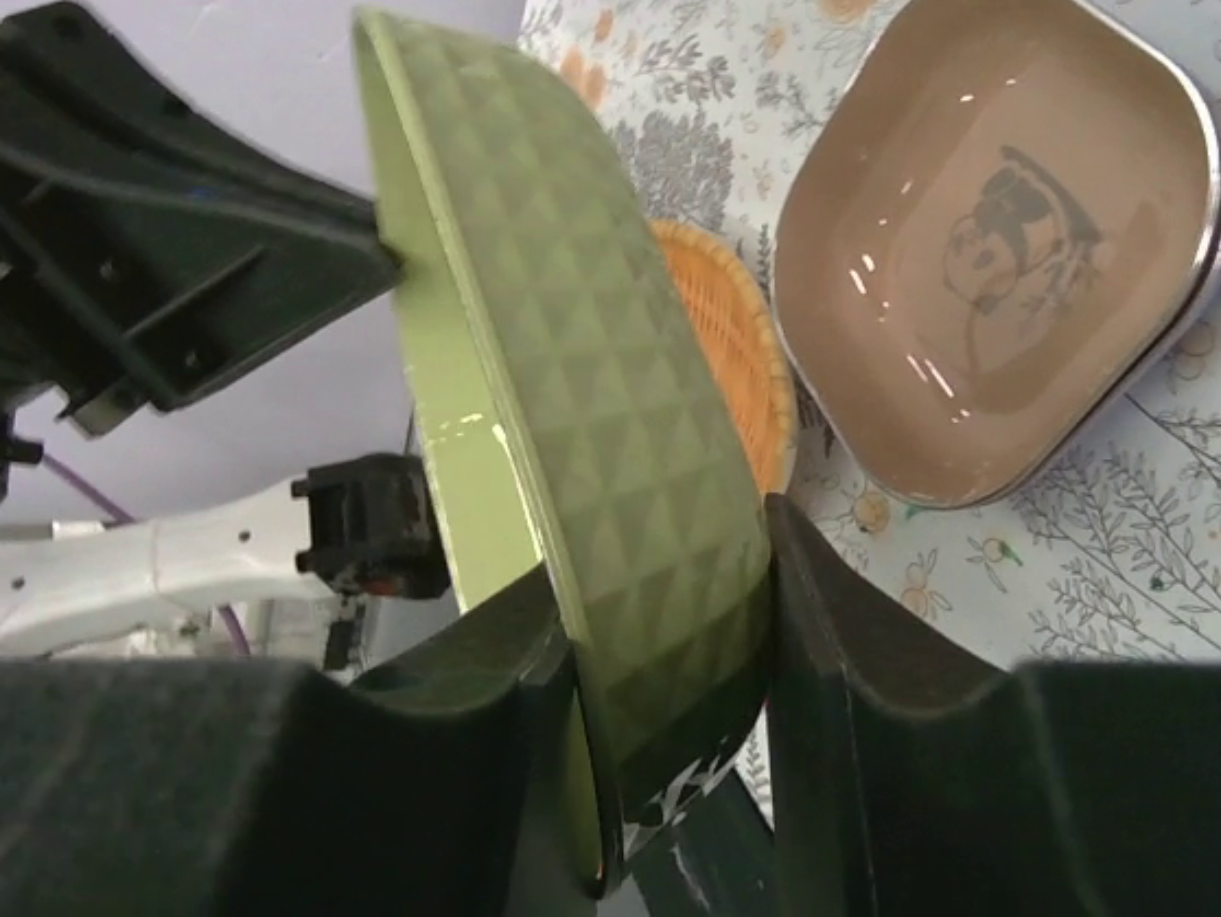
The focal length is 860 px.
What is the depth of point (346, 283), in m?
0.212
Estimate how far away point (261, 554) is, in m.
0.493
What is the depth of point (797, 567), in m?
0.106
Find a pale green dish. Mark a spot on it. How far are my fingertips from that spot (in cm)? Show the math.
Where the fingertips would meet: at (693, 512), depth ≈ 14.9 cm
Pale green dish: at (580, 440), depth ≈ 9.7 cm
Ahead = object depth − fingertip depth = 9.7 − 14.9 = -5.2 cm
Right of the fingertips ≈ -1.2 cm
Down from the fingertips ≈ -1.5 cm
Straight-line distance = √(ahead² + right² + down²) = √((-5.2)² + (-1.2)² + (-1.5)²) = 5.5 cm
